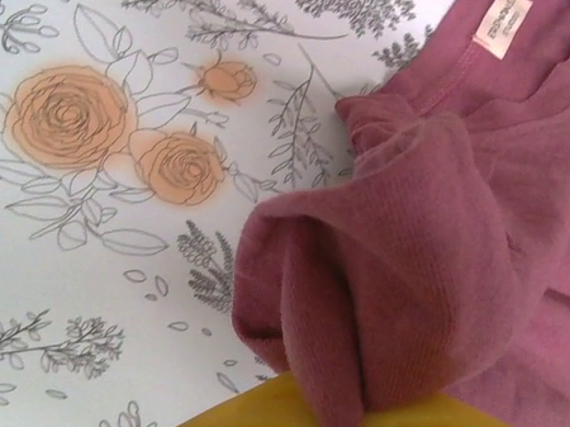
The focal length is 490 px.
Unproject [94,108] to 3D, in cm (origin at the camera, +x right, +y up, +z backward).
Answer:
(-6.6, 3.6, -17.7)

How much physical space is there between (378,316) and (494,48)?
185 mm

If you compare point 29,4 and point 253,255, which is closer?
point 253,255

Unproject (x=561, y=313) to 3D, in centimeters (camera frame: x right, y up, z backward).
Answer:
(10.5, -3.8, -17.7)

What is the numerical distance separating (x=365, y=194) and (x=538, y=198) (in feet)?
0.446

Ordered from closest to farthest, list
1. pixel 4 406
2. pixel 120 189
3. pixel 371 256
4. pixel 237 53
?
pixel 371 256
pixel 4 406
pixel 120 189
pixel 237 53

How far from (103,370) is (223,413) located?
0.308ft

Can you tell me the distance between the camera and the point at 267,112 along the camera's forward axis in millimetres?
189

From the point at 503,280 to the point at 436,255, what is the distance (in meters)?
0.015

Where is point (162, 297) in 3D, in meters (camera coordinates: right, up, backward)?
(-0.039, -0.027, -0.164)

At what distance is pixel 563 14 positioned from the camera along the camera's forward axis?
228 millimetres

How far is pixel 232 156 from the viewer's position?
0.182 metres

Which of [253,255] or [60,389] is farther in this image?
[60,389]

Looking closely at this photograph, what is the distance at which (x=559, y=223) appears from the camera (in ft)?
0.578

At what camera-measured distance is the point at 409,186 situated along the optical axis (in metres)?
0.071

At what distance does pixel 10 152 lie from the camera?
0.168m

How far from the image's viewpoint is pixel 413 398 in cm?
7.4

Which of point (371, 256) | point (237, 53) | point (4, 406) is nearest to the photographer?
point (371, 256)

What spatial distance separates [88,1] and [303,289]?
0.161 m

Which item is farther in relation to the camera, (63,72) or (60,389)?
(63,72)

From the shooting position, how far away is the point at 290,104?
0.629 feet

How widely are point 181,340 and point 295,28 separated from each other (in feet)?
0.422

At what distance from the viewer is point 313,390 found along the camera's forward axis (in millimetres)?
75
